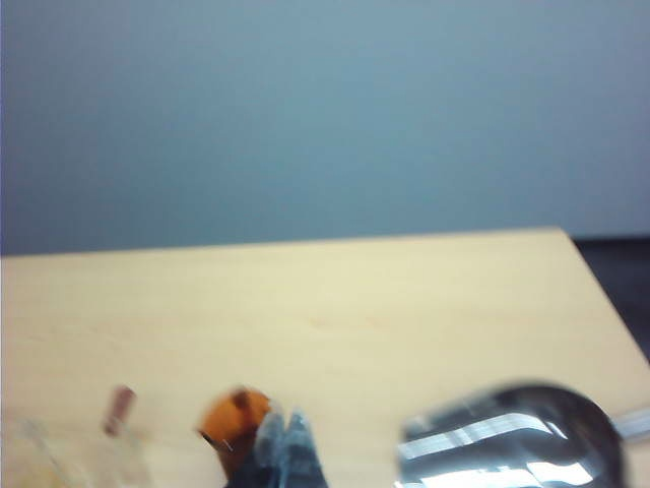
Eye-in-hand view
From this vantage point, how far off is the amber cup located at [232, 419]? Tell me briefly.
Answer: About 411 millimeters from the camera.
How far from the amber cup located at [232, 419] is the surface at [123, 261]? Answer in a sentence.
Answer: I get 461 millimeters.
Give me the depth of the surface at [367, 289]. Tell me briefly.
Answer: 626 millimeters or so.
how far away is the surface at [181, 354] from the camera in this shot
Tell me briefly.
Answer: Close to 560 millimeters.
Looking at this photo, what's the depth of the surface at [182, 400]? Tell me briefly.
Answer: 497 millimeters from the camera.
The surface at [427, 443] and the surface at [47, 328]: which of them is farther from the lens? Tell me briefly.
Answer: the surface at [47, 328]
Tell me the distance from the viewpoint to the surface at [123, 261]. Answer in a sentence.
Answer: Its depth is about 772 millimeters.
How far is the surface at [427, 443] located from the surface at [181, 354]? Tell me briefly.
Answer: approx 313 millimeters
